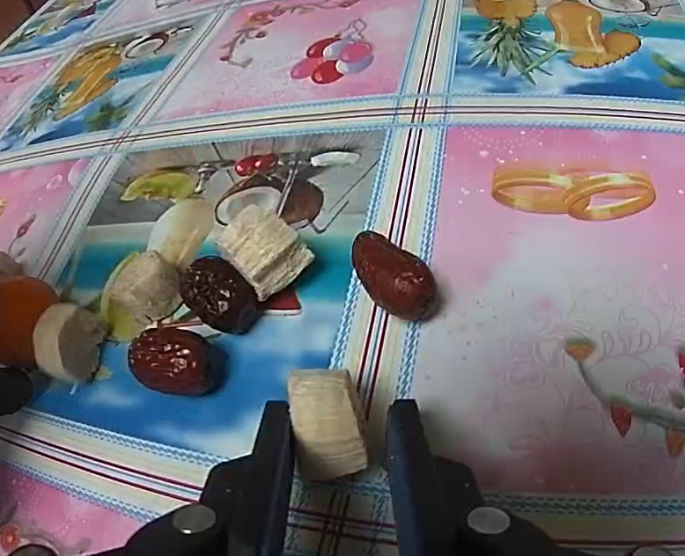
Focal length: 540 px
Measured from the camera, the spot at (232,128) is 22.7 cm away.
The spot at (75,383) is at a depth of 16.0 cm.
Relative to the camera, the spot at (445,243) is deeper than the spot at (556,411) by 3.9 cm.
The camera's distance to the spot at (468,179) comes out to 17.4 cm.
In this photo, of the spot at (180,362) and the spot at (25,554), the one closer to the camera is the spot at (25,554).
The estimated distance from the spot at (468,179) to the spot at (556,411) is 8.4 cm.
